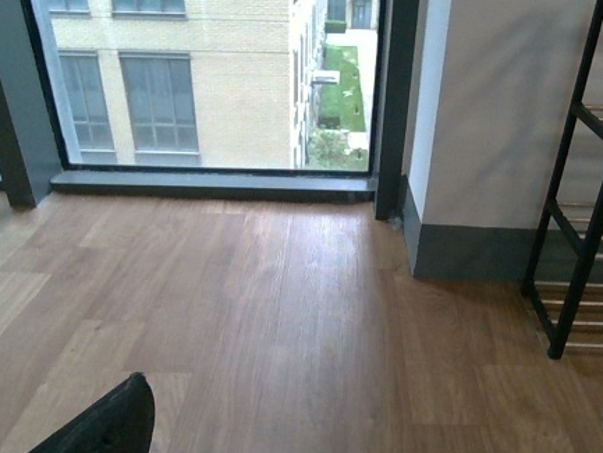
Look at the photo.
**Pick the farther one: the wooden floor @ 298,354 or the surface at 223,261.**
surface at 223,261

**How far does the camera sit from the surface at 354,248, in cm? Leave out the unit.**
111.5

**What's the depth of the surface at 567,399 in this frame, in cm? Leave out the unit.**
74.4

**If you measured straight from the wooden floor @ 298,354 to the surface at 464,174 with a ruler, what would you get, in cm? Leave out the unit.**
41.0

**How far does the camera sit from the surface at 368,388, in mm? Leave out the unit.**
772

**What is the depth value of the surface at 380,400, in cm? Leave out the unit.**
75.0

